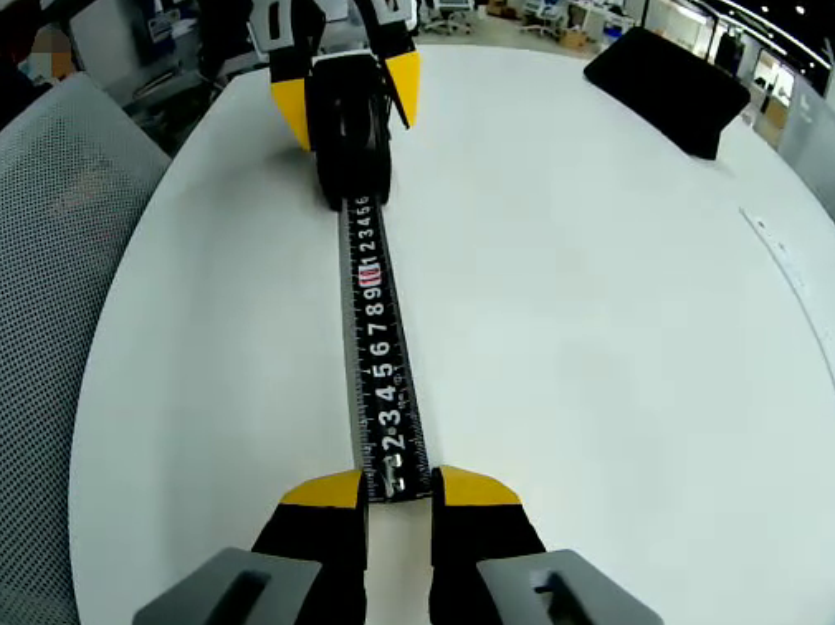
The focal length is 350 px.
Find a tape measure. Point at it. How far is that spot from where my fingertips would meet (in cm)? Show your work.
Where the fingertips would meet: at (410, 457), depth ≈ 12.5 cm
Tape measure: at (394, 463), depth ≈ 11.5 cm
Ahead = object depth − fingertip depth = 11.5 − 12.5 = -1.0 cm
Right of the fingertips ≈ -0.6 cm
Down from the fingertips ≈ -0.3 cm
Straight-line distance = √(ahead² + right² + down²) = √((-1.0)² + (-0.6)² + (-0.3)²) = 1.2 cm
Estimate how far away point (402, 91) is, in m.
0.191
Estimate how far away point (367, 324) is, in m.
0.156
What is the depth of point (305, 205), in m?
0.221
